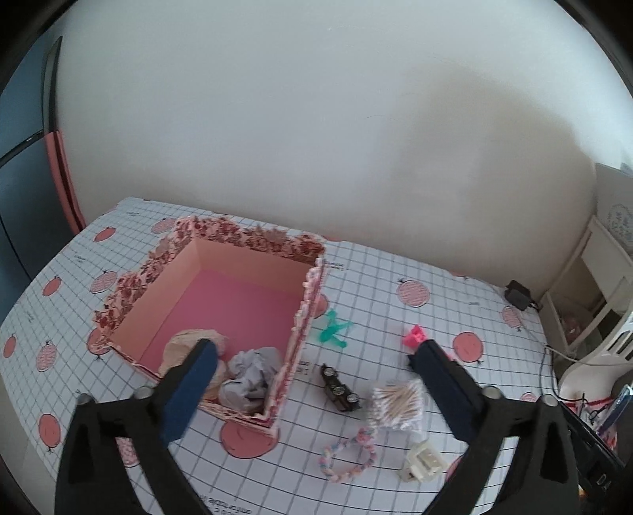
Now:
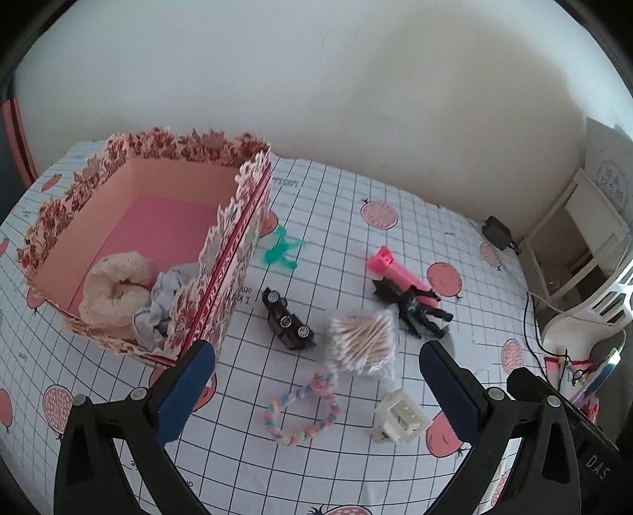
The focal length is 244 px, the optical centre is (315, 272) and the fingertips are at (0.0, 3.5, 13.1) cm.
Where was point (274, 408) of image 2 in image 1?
[326, 455]
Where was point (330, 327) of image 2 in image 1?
[373, 394]
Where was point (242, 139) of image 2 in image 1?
[301, 239]
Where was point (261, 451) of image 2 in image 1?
[313, 487]
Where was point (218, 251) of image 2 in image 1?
[294, 342]
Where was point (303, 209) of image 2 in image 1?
[349, 292]
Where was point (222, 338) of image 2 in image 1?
[286, 401]
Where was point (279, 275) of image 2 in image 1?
[331, 352]
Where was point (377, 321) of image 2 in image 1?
[410, 388]
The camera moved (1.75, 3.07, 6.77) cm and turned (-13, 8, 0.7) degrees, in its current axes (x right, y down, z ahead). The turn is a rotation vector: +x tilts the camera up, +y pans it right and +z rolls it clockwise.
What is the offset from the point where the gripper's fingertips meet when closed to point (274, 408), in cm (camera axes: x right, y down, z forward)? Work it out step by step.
In image 1: (326, 455)
Lens distortion: too large to triangulate
Depth by eye ≈ 19.1 cm
Right of the camera ≈ -3.6 cm
Down from the camera ≈ 12.2 cm
Offset = (right, down, depth) - fingertips = (-3.6, 12.2, 19.1) - (0.0, 3.5, 13.1) = (-3.6, 8.7, 6.0) cm
Would the fingertips close on that exact spot? no
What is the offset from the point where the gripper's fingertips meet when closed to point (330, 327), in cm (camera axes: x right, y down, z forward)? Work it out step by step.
In image 1: (373, 394)
Lens distortion: too large to triangulate
Depth by eye ≈ 22.6 cm
Right of the camera = (x - centre x) · depth / focal length = (330 - 315) · 22.6 / 244 = 1.4 cm
Down from the camera = (y - centre y) · depth / focal length = (327 - 272) · 22.6 / 244 = 5.1 cm
Offset = (right, down, depth) - fingertips = (1.4, 5.1, 22.6) - (0.0, 3.5, 13.1) = (1.4, 1.6, 9.5) cm
Would the fingertips close on that exact spot? no
